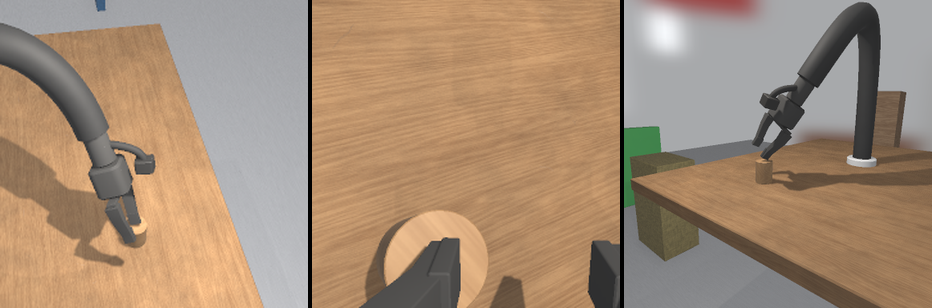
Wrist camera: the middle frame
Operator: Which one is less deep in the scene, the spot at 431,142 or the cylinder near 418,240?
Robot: the cylinder near 418,240
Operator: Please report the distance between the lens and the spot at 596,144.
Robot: about 22.2 cm
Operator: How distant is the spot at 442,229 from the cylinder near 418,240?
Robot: about 1.0 cm
